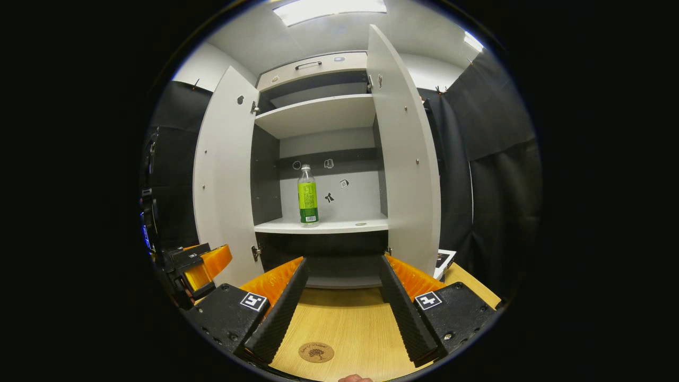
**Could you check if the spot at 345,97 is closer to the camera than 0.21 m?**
No

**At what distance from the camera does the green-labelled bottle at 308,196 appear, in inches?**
21.9 in

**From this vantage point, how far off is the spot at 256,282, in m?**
0.092 m

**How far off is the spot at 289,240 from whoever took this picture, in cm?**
84.9 cm

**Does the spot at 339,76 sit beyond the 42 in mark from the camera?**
No

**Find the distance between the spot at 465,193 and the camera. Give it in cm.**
99.3 cm

